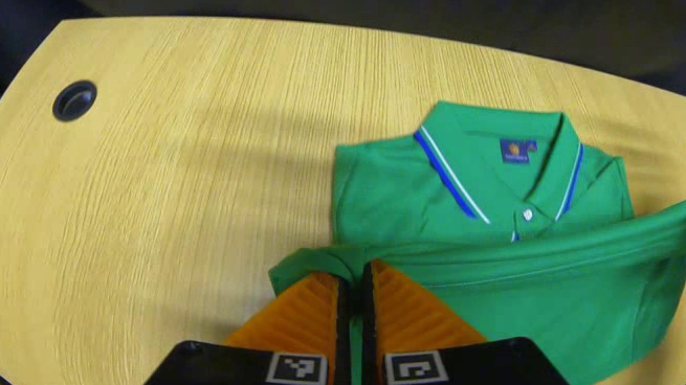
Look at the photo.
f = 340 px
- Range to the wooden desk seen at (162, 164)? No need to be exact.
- about 0.24 metres
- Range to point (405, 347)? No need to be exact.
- about 0.09 metres
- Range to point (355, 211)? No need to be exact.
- about 0.23 metres
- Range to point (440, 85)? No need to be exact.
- about 0.29 metres
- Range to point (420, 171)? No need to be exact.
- about 0.25 metres
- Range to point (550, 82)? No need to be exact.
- about 0.30 metres
